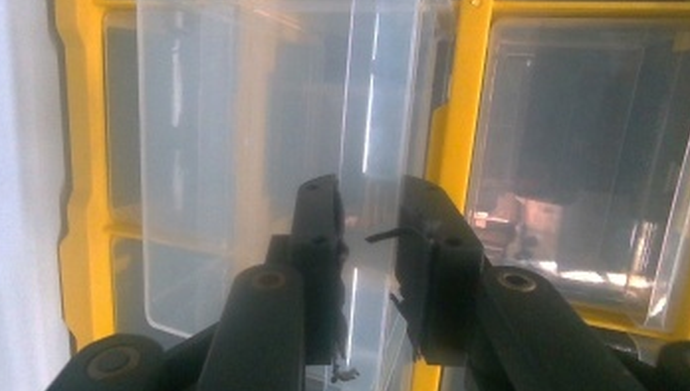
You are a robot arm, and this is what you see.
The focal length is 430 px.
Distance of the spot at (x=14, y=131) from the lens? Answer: Somewhere near 8.1 inches.
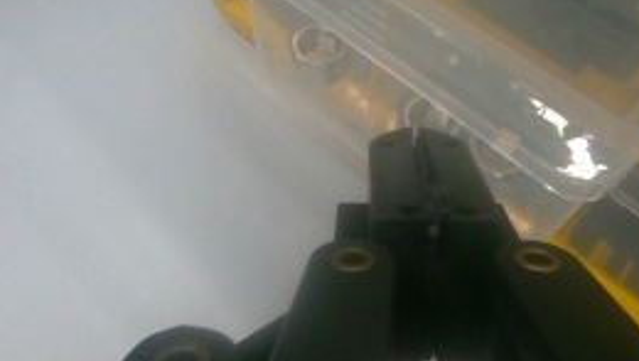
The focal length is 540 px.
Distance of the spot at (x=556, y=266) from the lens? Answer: Somewhere near 2.9 inches.
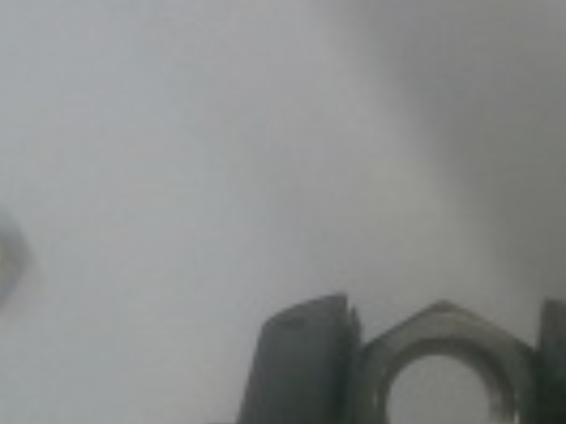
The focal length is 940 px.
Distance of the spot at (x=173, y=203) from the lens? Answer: Somewhere near 9.2 inches.
